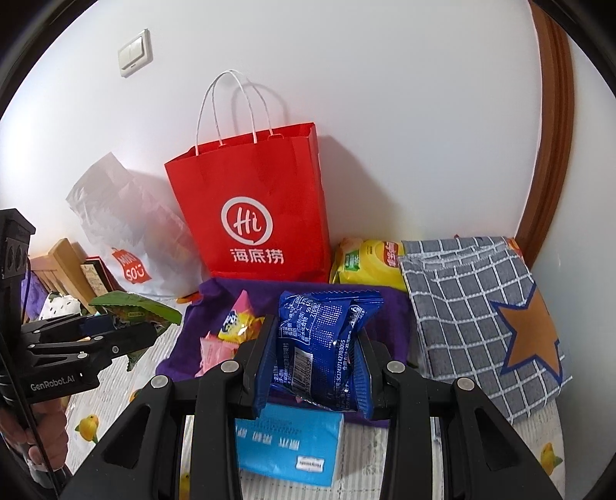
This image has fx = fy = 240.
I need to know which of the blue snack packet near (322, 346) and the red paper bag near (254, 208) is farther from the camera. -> the red paper bag
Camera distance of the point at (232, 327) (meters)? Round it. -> 0.30 m
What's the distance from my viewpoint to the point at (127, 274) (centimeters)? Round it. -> 39 cm
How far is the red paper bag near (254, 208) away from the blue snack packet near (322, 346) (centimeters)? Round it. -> 27 cm
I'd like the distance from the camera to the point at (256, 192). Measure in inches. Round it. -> 12 in
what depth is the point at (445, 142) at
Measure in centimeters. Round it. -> 32 cm
